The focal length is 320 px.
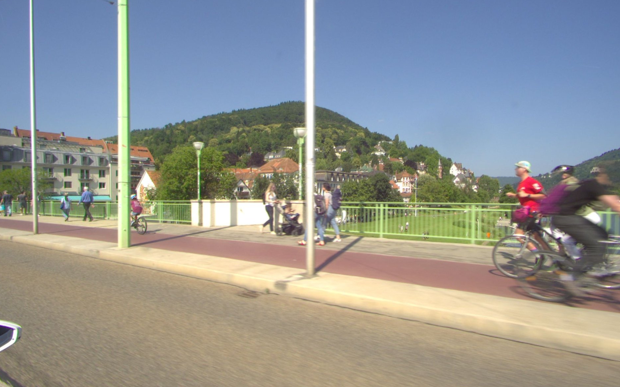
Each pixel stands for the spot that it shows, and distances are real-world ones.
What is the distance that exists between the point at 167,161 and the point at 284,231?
4812 cm

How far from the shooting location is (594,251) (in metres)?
3.91

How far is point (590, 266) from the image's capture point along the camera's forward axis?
3889 millimetres

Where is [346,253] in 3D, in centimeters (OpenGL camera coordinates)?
(85, -135, -753)

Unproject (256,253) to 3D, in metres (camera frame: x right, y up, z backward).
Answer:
(-1.26, -1.35, -7.53)

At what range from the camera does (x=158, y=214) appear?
51.8 ft

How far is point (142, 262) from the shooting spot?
7.30 meters

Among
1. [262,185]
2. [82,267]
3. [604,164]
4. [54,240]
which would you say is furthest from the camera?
[262,185]

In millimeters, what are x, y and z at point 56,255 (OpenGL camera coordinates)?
(-6799, -1589, -8614)

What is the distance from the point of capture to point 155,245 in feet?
28.7

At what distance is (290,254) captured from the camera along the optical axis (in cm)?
739

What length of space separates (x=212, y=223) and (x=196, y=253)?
5992 mm

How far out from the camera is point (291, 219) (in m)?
10.4

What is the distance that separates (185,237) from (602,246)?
10098 millimetres

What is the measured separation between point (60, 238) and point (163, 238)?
11.3ft

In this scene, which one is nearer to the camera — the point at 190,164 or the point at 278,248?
the point at 278,248

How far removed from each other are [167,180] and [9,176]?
29121 millimetres

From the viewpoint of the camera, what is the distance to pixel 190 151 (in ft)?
160

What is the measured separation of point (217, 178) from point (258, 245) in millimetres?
45980

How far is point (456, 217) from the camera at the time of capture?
27.9ft

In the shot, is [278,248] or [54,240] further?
[54,240]

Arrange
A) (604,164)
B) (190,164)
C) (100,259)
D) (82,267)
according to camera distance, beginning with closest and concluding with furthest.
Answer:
1. (604,164)
2. (82,267)
3. (100,259)
4. (190,164)

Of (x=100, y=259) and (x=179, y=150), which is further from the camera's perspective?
(x=179, y=150)
